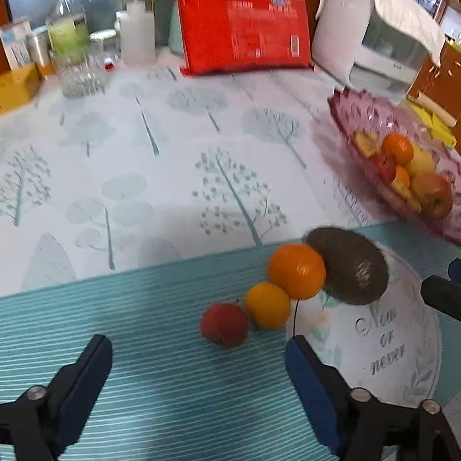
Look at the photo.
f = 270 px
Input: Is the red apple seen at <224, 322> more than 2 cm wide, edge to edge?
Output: yep
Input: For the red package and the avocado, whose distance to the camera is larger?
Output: the red package
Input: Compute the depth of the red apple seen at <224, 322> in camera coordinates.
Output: 17.1 cm
